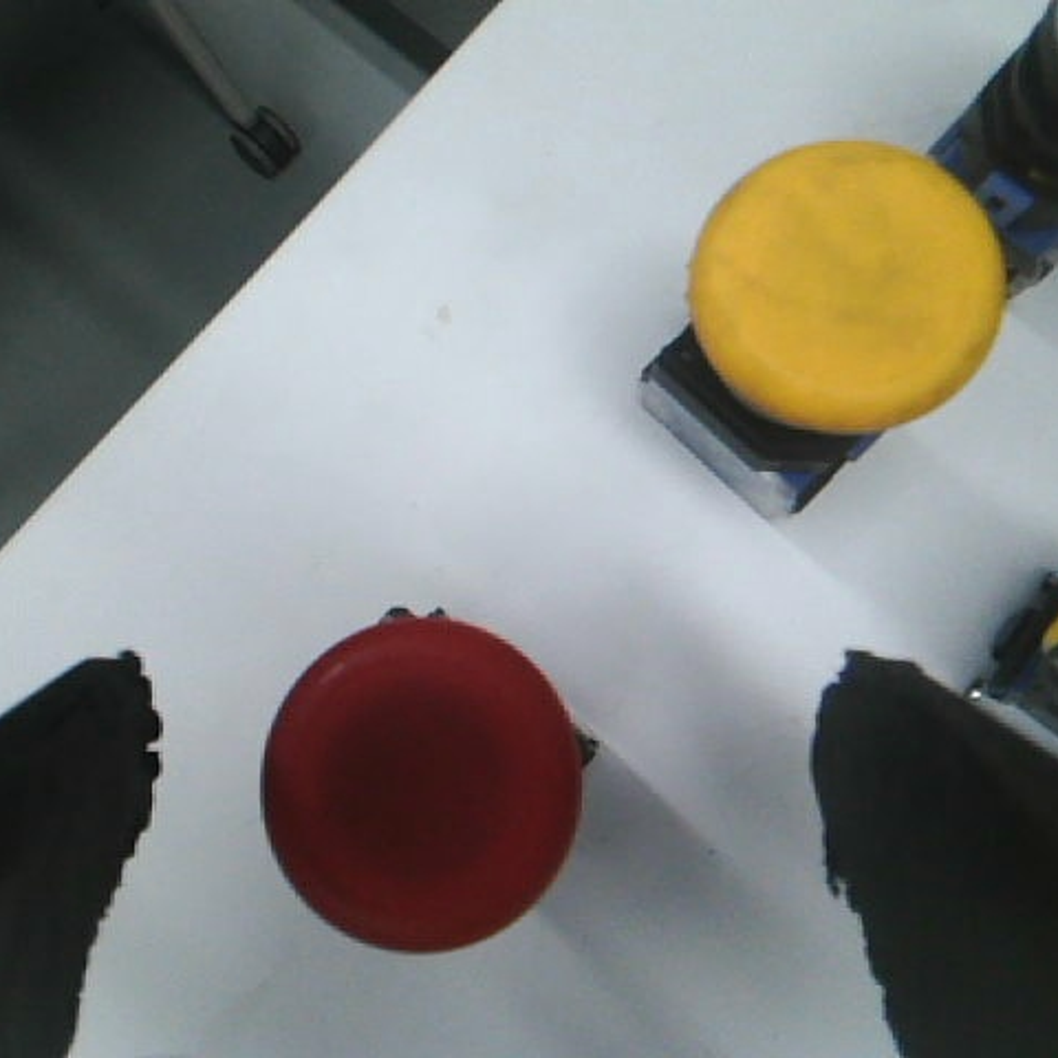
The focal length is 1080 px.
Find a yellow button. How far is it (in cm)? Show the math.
Pixel: (847, 292)
Edge pixels: (691, 287), (1003, 287)
Size in the image = 1003 - 691 = 312 px
Actual size: about 3.9 cm
Depth = focal length * actual size / size in the image = 1080 * 3.9 / 312 = 13.5 cm
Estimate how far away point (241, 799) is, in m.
0.21
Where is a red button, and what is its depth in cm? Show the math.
Pixel: (422, 770)
Edge pixels: (422, 620), (422, 951)
Size in the image = 951 - 620 = 331 px
Actual size: about 3.6 cm
Depth = focal length * actual size / size in the image = 1080 * 3.6 / 331 = 11.7 cm
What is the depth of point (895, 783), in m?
0.10
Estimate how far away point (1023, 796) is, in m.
0.08
